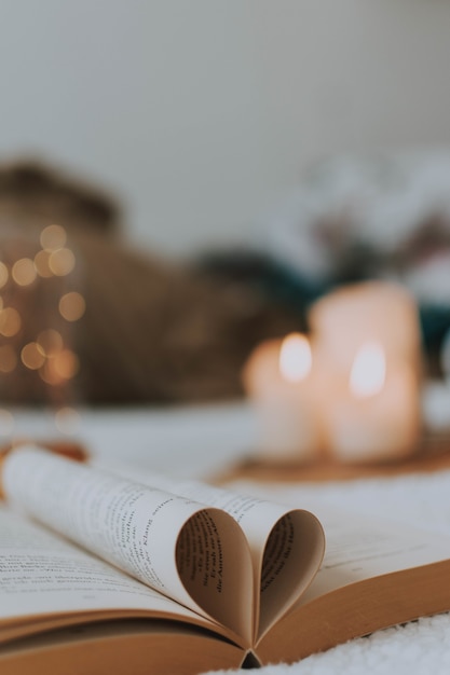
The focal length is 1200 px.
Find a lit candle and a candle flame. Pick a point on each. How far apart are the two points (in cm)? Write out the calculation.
Lit candle: pixel (284, 399), depth ~ 84.6 cm
Candle flame: pixel (368, 371), depth ~ 81.0 cm
Difference in the image plane ~ 5.9 cm
Depth difference = 84.6 - 81.0 = 3.6 cm
Straight-line distance = sqrt(difference in the image plane**2 + depth difference**2) = sqrt(5.9**2 + 3.6**2) = 6.9 cm
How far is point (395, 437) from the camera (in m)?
0.795
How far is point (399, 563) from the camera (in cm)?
49.6
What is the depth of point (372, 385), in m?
0.805
